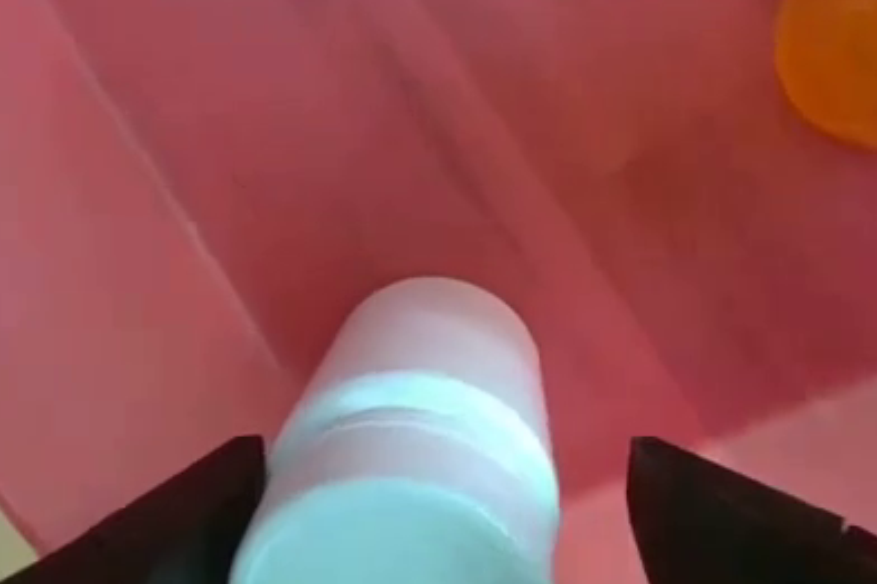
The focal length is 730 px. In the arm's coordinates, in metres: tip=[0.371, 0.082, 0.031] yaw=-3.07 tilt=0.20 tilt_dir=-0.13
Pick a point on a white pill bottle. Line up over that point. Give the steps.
White pill bottle: pixel (410, 504)
Spot straight below the gripper: (461, 464)
Offset right in the image: about -0.002 m
Offset up in the image: about 0.012 m, ignoring height (the point only appears below the landing spot because of the viewpoint)
Image right, in the arm's axes = (cos(yaw), sin(yaw)) = (cos(-3.07), sin(-3.07)) = (-0.997, -0.072)
Image up, in the arm's axes = (-sin(yaw), cos(yaw)) = (0.072, -0.997)
Move = offset right * image right + offset up * image up = -0.002 * (-0.997, -0.072) + 0.012 * (0.072, -0.997) = (0.003, -0.012) m
Target = tip + move = (0.371, 0.082) + (0.003, -0.012) = (0.374, 0.070) m
Length of the move = sqrt(0.003^2 + (-0.012)^2) = 0.012 m
Lined up before moving (within 0.02 m)? 0.012 < 0.02, so yes
